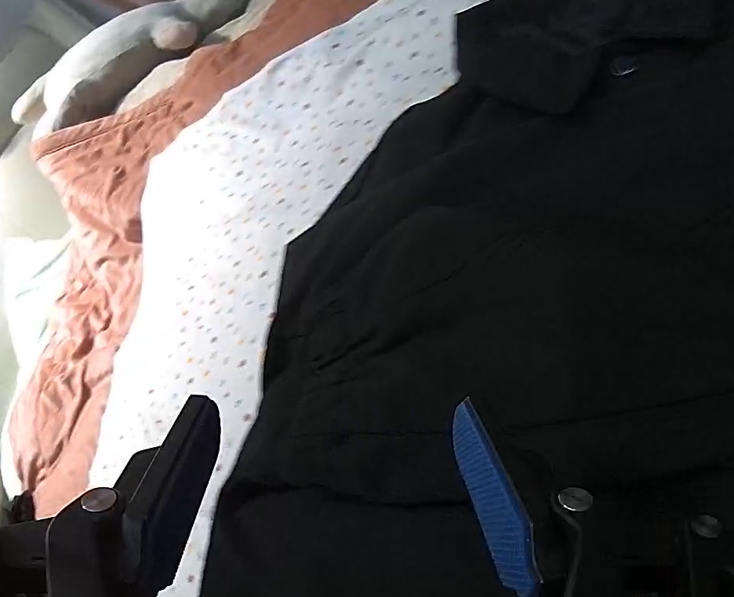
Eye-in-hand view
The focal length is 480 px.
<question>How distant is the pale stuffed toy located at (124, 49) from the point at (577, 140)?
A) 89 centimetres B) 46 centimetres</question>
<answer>A)</answer>
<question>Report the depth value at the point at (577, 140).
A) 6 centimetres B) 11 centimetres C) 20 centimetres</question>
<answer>C)</answer>
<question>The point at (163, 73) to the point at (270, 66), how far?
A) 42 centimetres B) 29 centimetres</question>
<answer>A)</answer>
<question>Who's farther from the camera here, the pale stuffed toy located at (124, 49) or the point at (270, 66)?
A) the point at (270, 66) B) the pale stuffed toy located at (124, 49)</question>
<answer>B)</answer>
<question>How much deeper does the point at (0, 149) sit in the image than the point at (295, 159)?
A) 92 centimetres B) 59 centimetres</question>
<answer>B)</answer>
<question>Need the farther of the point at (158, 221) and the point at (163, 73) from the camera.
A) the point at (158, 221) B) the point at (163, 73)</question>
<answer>B)</answer>
